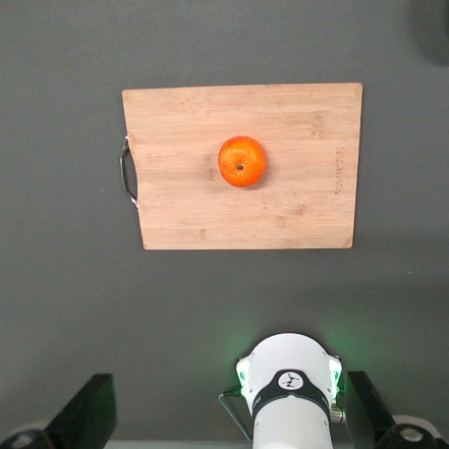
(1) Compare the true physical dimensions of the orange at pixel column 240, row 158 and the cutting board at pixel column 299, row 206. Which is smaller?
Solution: orange
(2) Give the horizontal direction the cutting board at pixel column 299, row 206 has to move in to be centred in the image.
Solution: left
